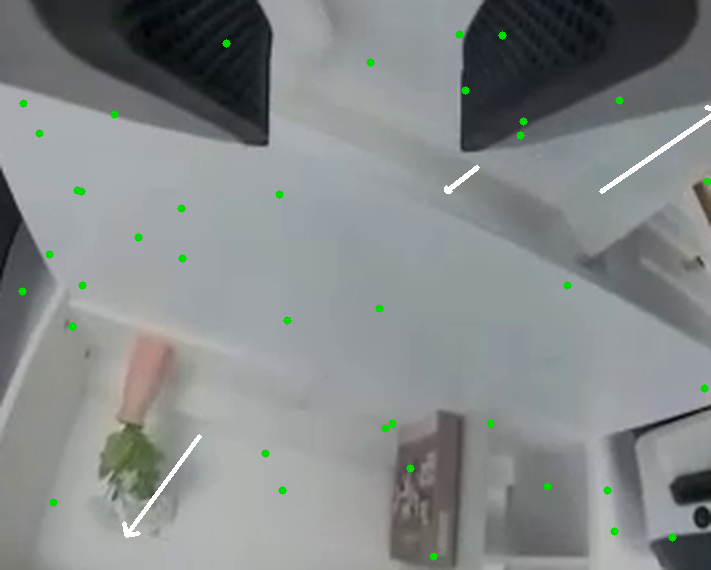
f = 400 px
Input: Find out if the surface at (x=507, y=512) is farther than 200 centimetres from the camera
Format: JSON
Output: {"answer": false}
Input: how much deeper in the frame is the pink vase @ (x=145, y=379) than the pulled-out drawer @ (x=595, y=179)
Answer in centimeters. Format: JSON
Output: {"answer_cm": 16.1}
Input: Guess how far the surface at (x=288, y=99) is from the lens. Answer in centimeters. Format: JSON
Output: {"answer_cm": 37.8}
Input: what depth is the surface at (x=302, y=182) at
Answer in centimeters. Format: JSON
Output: {"answer_cm": 31.5}
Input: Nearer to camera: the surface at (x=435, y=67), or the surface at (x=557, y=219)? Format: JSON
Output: {"answer": "surface at (x=435, y=67)"}
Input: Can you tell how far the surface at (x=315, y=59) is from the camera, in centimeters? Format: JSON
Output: {"answer_cm": 34.7}
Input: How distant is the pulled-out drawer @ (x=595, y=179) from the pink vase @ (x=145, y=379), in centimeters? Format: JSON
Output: {"answer_cm": 64.8}
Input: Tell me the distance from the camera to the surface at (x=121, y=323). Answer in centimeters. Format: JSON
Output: {"answer_cm": 55.9}
